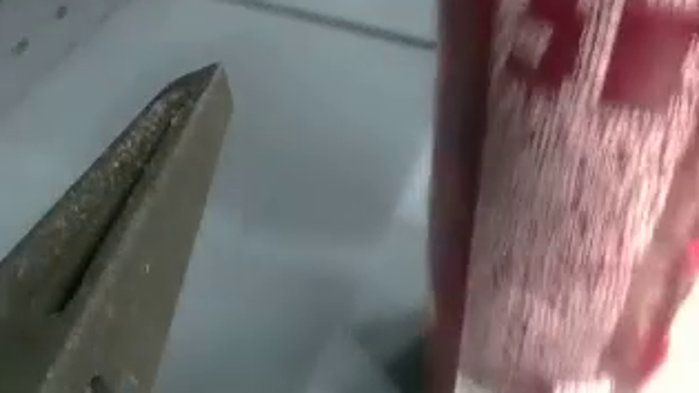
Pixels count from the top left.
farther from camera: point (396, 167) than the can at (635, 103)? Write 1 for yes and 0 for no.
1
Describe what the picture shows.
A worn gripper finger is on the left and a red item with pale printing is close to the camera on the right, in front of a pale, whitish background.
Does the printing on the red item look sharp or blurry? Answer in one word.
blurry
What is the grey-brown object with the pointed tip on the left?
a gripper finger
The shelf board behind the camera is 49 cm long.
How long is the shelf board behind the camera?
49 cm
